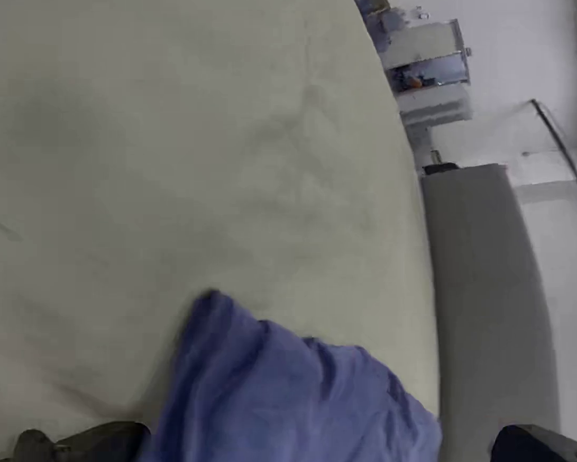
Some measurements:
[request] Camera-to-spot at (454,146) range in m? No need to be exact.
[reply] 7.7
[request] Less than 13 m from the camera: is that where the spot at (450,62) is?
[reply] yes
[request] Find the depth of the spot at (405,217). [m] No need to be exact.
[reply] 0.8
